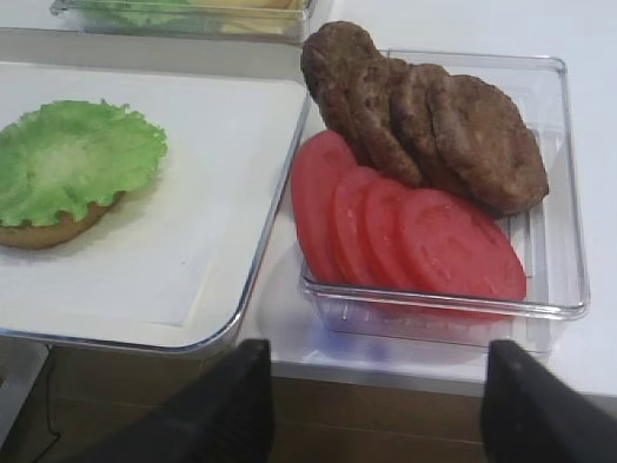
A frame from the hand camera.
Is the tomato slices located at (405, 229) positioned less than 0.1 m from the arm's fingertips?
No.
